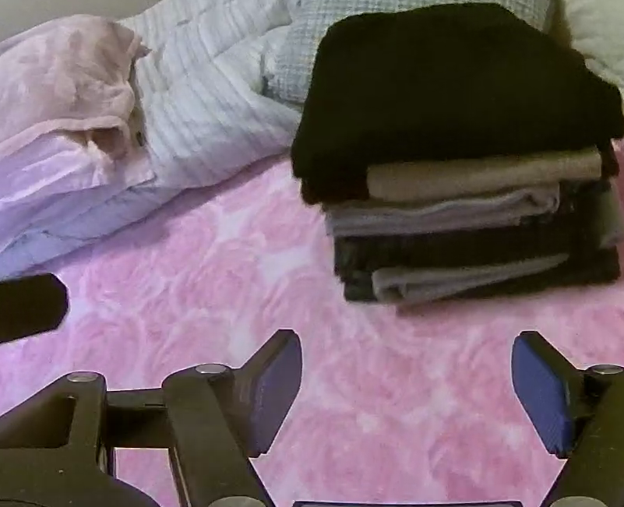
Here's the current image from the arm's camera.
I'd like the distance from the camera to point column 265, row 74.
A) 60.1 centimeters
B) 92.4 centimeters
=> B
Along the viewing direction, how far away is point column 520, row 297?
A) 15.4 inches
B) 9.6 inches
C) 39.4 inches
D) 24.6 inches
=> D
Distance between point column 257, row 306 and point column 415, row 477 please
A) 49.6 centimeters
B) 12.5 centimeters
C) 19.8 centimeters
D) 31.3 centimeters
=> D
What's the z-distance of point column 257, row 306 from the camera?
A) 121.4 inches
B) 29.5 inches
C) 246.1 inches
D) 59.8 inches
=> B
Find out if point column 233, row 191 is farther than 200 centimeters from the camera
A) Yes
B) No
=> B
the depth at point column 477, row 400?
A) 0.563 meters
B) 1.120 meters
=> A
